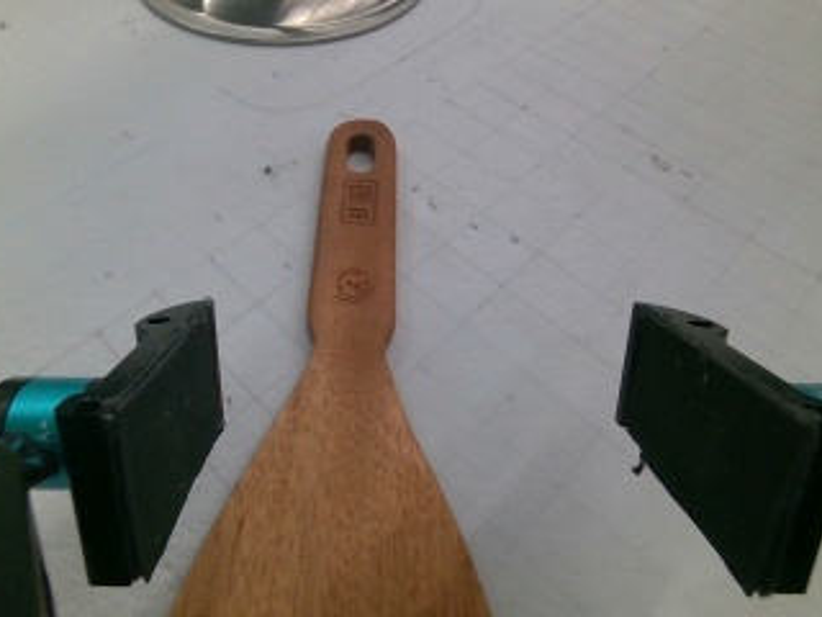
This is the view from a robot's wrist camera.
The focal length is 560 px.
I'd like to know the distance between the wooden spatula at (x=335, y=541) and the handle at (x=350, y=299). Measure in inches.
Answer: About 2.5 in.
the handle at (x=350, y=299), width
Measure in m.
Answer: Around 0.024 m, I'd say.
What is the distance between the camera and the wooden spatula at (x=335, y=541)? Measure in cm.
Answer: Its depth is about 12.6 cm.
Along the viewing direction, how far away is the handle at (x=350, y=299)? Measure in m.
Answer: The handle at (x=350, y=299) sits about 0.159 m away.
